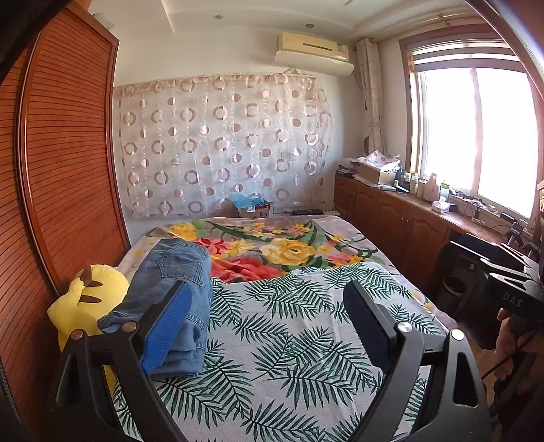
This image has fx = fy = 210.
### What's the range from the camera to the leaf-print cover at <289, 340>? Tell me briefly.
The camera sees the leaf-print cover at <289, 340> at a depth of 346 mm.

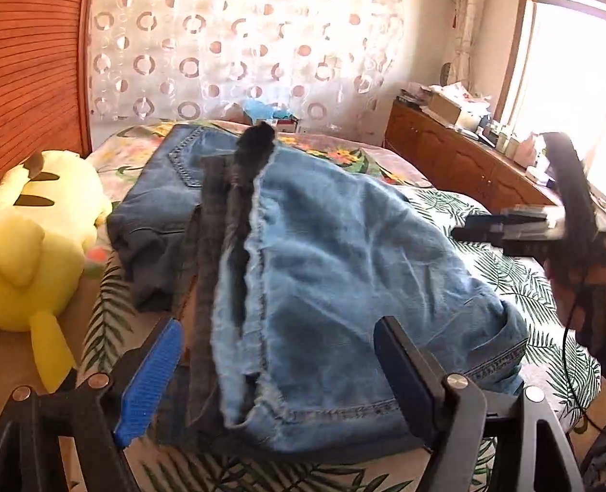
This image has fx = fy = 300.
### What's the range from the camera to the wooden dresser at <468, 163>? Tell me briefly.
The camera sees the wooden dresser at <468, 163> at a depth of 1512 mm.

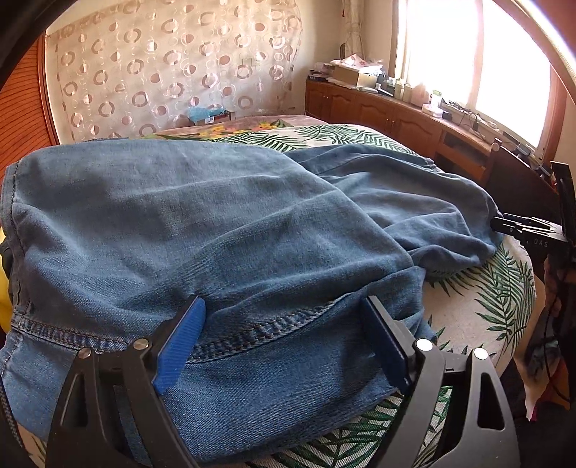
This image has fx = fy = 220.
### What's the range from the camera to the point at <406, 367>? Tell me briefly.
The camera sees the point at <406, 367> at a depth of 59 mm.

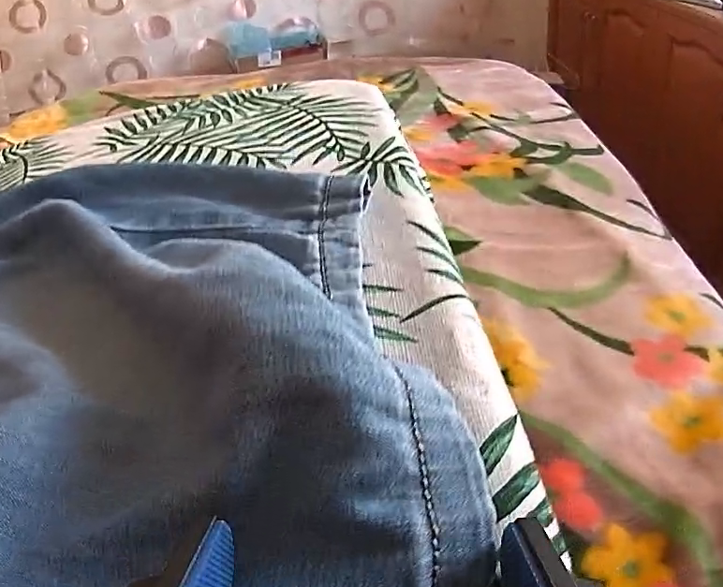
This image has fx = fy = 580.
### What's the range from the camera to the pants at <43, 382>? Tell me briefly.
The camera sees the pants at <43, 382> at a depth of 186 mm.

